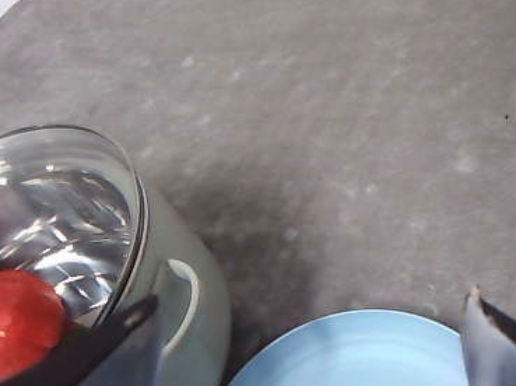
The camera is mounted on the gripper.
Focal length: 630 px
In the direction the gripper is pointing, how far off is the lid at (52, 195)?
Answer: It's 30.6 cm.
The lid at (52, 195) sits on which side of the fingers, left or right?
Answer: That's left.
